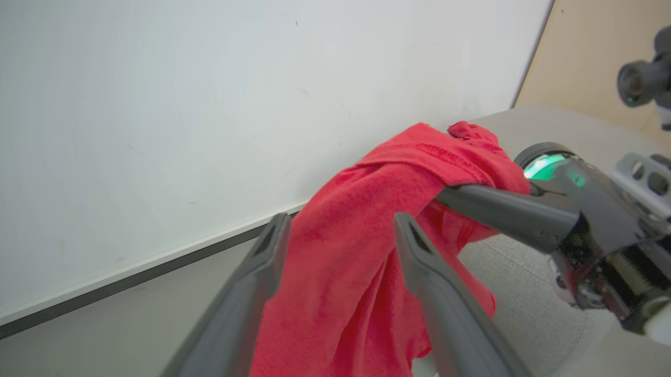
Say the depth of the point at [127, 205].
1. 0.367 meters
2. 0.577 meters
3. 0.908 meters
2

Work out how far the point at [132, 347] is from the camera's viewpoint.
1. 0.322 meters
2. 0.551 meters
2

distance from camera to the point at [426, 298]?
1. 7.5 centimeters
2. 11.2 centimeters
1

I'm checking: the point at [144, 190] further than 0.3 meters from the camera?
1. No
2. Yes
2

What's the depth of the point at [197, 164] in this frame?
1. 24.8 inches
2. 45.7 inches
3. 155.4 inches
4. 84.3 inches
1

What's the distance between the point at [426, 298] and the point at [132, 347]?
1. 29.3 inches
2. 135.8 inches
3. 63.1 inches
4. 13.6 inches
1

